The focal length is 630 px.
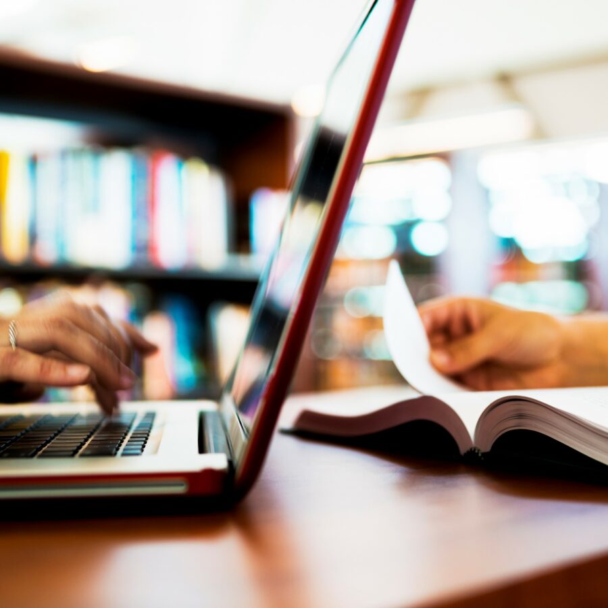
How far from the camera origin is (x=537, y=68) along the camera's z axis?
4238 mm

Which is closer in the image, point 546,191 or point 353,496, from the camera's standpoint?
point 353,496

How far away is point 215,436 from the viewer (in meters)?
0.53

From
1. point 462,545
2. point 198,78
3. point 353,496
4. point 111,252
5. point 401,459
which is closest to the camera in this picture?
point 462,545

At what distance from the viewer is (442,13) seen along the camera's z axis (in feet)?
11.0

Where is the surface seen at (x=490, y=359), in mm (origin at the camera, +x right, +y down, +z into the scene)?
(231, 68, 778)

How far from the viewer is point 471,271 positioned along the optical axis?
15.3 feet

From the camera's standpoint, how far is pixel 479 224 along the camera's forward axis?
4.63 m

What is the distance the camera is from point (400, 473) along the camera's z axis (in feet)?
1.65

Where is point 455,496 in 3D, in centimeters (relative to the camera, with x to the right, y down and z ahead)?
(10, 13, 42)

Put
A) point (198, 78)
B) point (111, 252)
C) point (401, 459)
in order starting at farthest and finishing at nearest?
point (198, 78)
point (111, 252)
point (401, 459)

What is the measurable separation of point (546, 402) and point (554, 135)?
427 cm

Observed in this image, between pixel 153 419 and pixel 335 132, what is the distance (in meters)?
0.34

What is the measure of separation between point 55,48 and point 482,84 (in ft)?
9.24

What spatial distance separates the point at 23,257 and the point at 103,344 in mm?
1039

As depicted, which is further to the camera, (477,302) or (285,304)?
(477,302)

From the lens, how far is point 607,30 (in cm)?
372

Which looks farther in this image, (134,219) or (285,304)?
(134,219)

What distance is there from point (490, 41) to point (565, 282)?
69.2 inches

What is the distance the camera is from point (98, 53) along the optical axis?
138 inches

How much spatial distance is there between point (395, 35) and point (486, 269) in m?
4.48

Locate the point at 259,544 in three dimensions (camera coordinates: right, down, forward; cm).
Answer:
(-2, 13, 33)

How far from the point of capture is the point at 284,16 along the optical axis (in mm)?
3324
